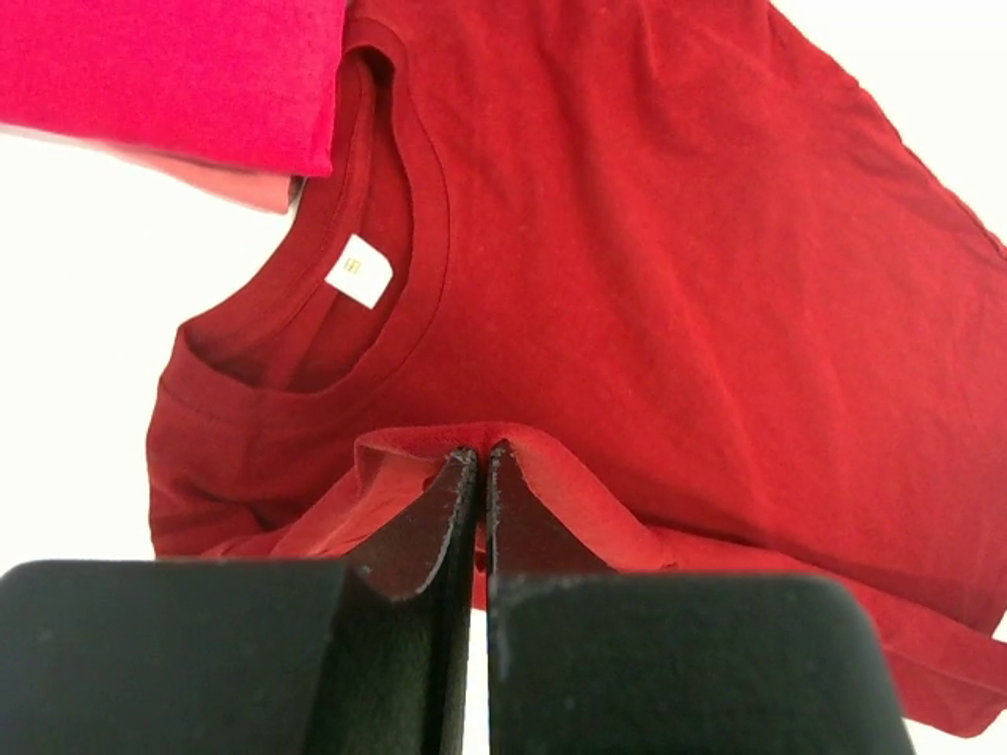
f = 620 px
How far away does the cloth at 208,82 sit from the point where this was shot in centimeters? around 21.8 centimeters
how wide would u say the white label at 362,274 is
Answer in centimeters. around 2.5 centimeters
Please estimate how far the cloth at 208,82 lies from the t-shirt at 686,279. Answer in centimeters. around 25.2 centimeters
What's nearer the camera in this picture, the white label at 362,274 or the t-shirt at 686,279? the white label
